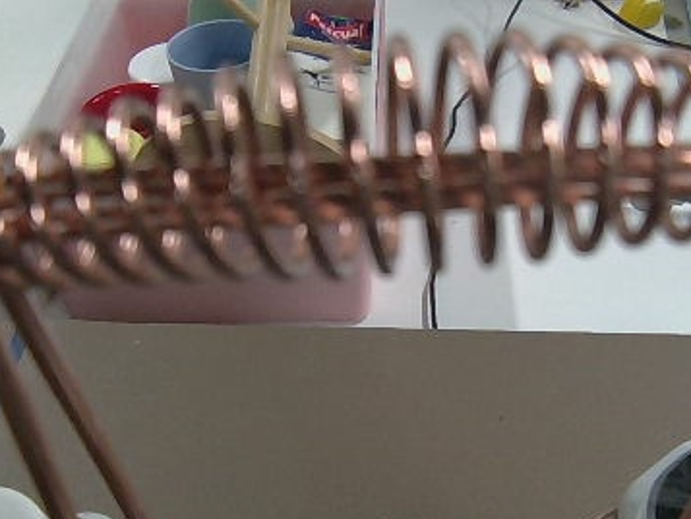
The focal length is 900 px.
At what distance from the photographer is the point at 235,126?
0.259ft

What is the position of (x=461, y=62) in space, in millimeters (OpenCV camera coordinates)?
(12, -21, 97)

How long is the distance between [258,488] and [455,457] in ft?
0.322

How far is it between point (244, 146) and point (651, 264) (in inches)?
25.72

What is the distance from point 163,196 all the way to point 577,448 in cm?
39.1

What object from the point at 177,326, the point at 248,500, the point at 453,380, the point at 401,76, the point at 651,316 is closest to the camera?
the point at 401,76

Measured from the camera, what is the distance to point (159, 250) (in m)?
0.083

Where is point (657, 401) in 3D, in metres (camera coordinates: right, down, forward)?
(0.161, 0.073, 0.454)

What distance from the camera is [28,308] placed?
0.095 m

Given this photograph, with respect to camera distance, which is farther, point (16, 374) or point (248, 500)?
point (248, 500)

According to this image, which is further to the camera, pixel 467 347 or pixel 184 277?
pixel 467 347

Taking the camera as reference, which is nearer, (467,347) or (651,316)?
(467,347)

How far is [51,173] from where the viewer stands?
8.2 cm

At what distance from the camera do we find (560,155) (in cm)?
7.5

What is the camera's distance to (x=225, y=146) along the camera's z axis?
0.270 feet

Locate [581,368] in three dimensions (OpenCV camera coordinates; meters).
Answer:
(0.127, 0.058, 0.475)

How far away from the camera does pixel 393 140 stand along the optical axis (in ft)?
0.285

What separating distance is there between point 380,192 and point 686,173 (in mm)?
27

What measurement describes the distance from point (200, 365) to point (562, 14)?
2.158 feet

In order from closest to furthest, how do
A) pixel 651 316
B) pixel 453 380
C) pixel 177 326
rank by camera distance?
1. pixel 453 380
2. pixel 177 326
3. pixel 651 316

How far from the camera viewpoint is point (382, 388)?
47.5cm

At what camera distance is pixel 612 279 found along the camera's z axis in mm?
676

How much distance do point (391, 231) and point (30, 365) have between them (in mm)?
464
